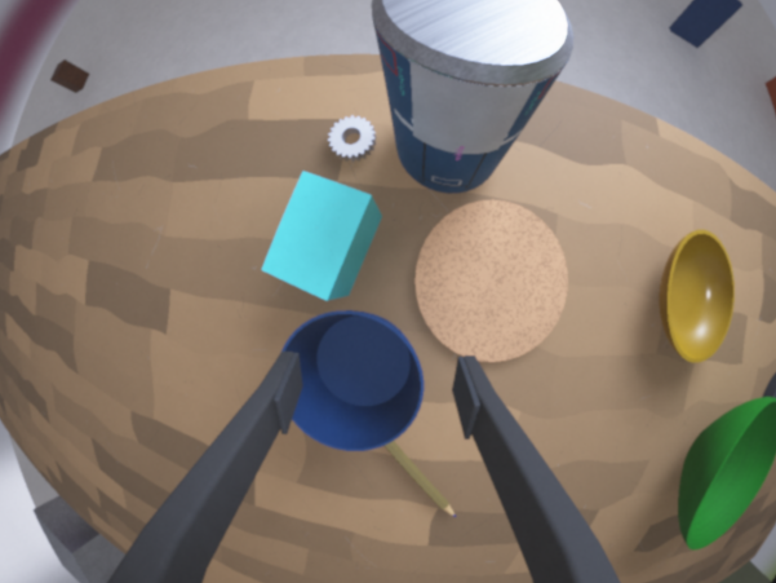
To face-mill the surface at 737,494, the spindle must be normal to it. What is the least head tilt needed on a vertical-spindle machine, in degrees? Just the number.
67
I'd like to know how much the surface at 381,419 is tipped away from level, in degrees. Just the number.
82
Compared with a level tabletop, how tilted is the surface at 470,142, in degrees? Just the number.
90
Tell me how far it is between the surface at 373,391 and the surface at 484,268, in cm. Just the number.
10
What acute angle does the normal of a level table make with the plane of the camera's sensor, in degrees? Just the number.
85
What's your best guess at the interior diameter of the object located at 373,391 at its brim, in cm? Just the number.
7
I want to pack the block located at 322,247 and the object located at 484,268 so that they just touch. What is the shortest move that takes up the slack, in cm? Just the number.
3
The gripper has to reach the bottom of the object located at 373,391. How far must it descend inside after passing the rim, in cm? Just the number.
4
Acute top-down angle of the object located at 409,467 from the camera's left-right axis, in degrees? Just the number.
53
